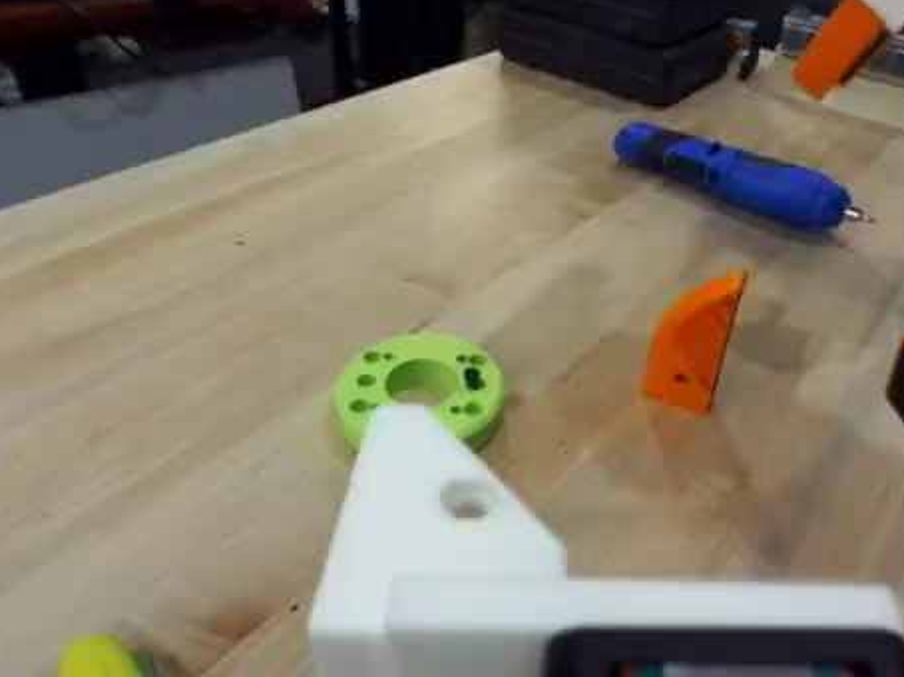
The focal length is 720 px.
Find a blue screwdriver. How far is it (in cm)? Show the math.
Location: (787, 192)
Endpoints: (616, 136), (867, 220)
Span in the image = sqrt((867 - 616)^2 + (220 - 136)^2) = 265 px
True span ≈ 22.7 cm
Distance from the camera = focal length * true span / span in the image = 720 * 22.7 / 265 = 61.7 cm
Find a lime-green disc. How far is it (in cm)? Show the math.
Location: (429, 369)
Endpoints: (335, 391), (502, 391)
Span in the image = 502 - 335 = 167 px
True span ≈ 8.7 cm
Distance from the camera = focal length * true span / span in the image = 720 * 8.7 / 167 = 37.5 cm
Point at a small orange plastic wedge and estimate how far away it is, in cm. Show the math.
Location: (693, 329)
Endpoints: (657, 325), (726, 345)
Span in the image = sqrt((726 - 657)^2 + (345 - 325)^2) = 72 px
True span ≈ 3.8 cm
Distance from the camera = focal length * true span / span in the image = 720 * 3.8 / 72 = 38.0 cm
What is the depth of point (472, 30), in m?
2.122
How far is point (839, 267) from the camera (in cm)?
55.3
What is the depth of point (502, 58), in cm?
86.7
